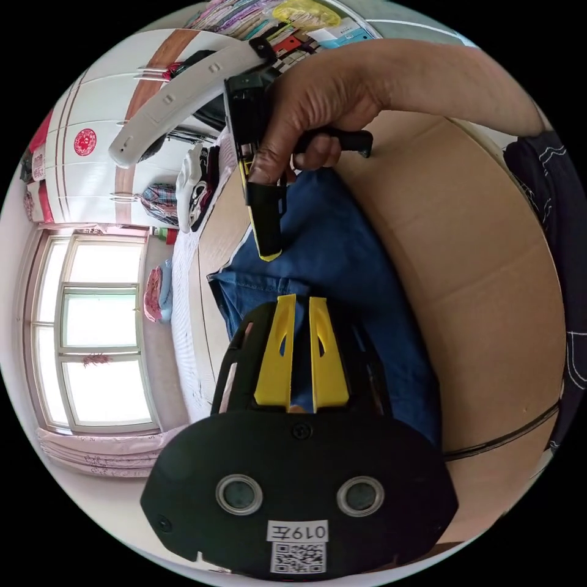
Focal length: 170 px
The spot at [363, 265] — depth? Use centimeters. 19.7 cm
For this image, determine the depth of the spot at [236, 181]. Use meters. 0.490 m
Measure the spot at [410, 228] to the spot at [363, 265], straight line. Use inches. 2.8 in
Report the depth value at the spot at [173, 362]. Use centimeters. 230.5 cm
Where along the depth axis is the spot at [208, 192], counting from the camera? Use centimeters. 71.9 cm
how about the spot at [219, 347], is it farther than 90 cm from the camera no
